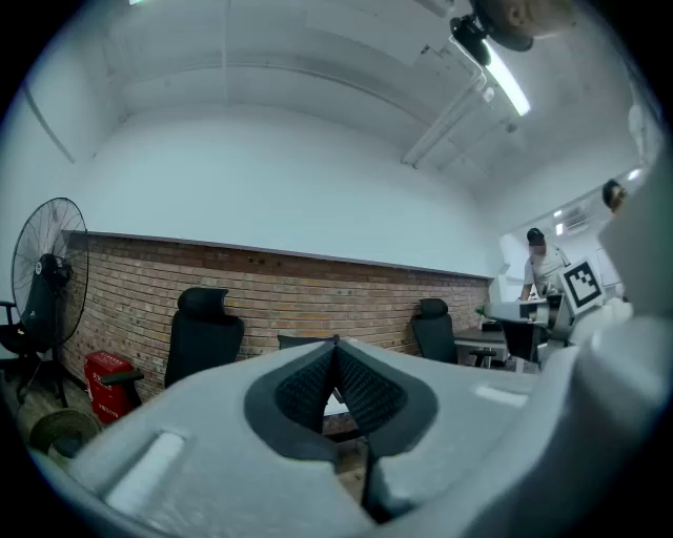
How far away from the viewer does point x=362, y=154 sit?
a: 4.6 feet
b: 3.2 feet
a
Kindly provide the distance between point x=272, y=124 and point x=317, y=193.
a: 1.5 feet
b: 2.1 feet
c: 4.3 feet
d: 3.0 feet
d
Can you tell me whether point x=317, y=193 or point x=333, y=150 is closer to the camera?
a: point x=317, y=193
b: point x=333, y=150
a
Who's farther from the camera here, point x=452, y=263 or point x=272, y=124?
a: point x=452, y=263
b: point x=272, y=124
a
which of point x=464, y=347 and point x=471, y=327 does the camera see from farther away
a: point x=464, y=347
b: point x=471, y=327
b
